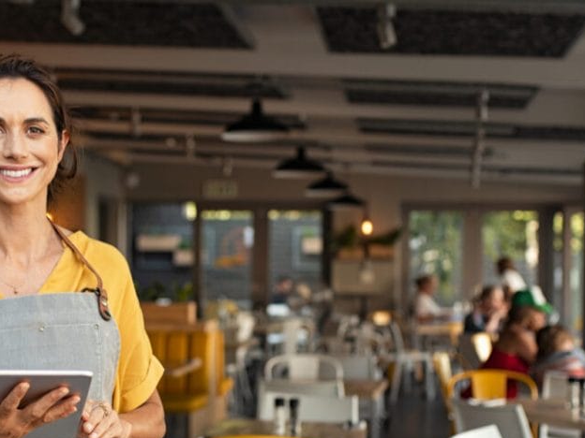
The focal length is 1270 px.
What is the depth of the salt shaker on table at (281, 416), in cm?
582.0
